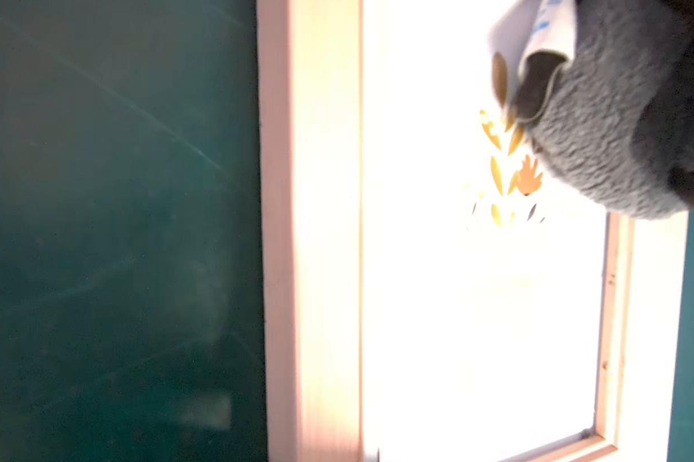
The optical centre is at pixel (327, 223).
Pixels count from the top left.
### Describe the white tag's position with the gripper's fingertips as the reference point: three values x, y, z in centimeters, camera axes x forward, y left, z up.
(0.9, -6.1, 10.7)

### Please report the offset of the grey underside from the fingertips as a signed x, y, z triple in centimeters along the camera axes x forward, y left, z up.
(0.4, -7.7, 7.9)

